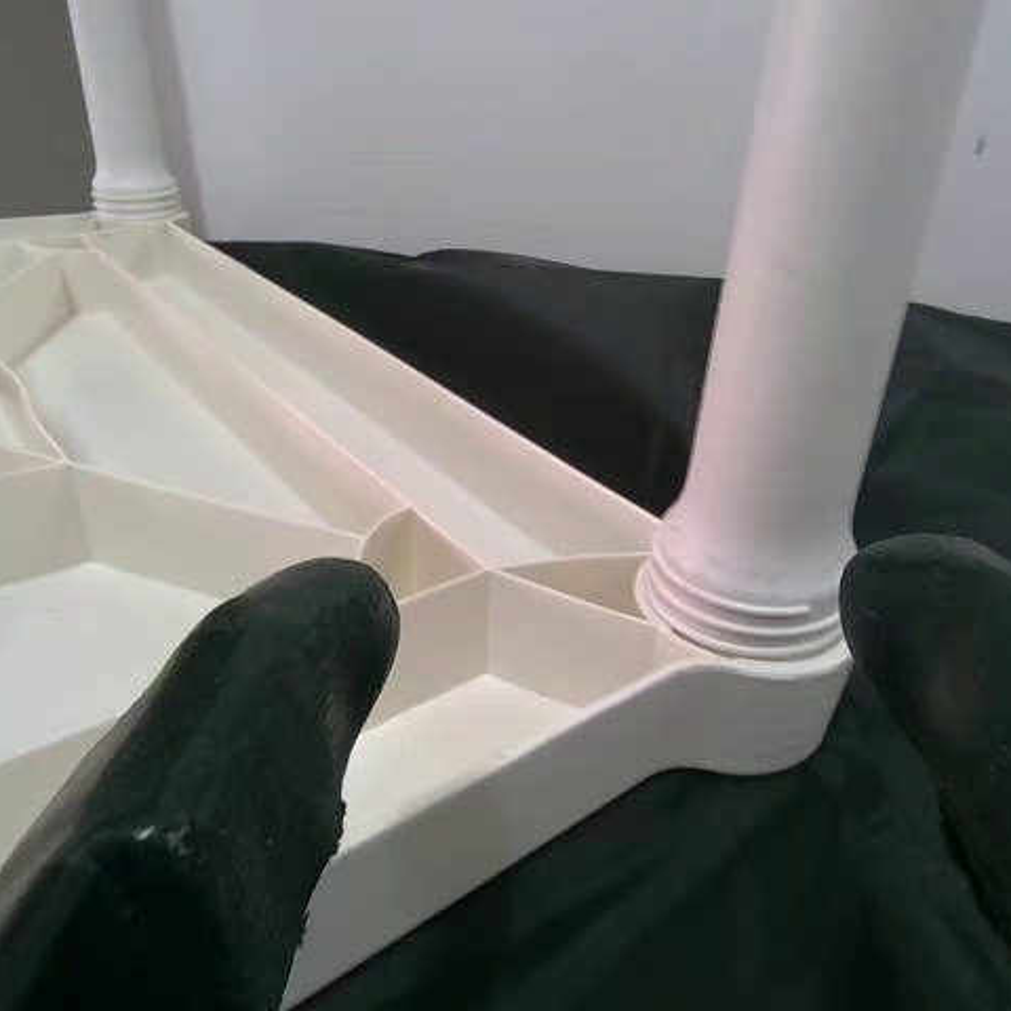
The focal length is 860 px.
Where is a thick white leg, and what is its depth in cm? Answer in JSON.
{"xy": [862, 85], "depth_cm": 13.3}
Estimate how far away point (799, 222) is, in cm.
14.3
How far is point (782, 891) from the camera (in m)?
0.16
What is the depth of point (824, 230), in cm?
14.2
